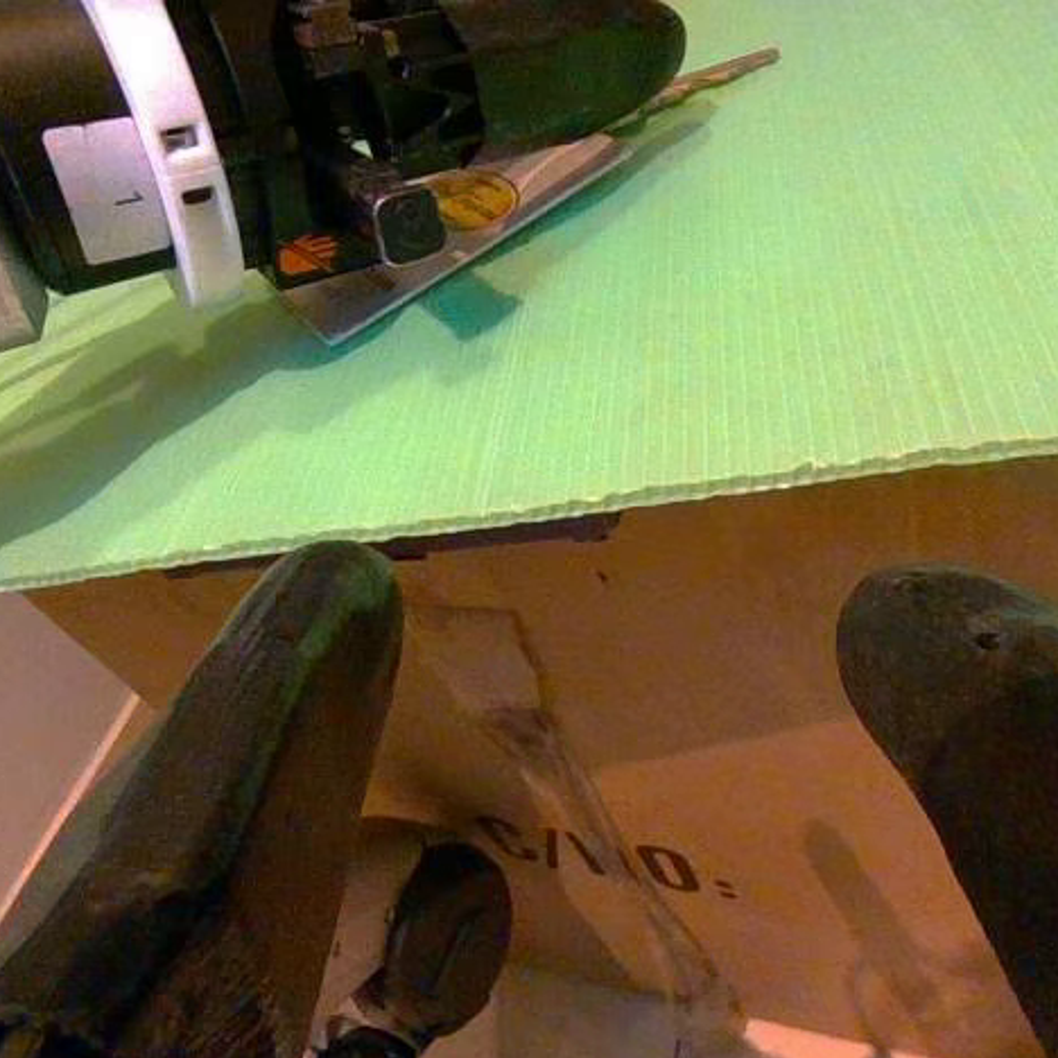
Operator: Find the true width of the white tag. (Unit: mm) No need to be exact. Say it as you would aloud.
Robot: Fourteen millimetres
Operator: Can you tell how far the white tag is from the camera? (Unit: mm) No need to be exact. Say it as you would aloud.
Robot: One hundred forty-seven millimetres
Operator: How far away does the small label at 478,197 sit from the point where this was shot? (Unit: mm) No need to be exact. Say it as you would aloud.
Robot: Two hundred five millimetres
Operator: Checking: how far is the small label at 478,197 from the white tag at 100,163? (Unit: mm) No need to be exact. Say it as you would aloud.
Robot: Eighty-two millimetres
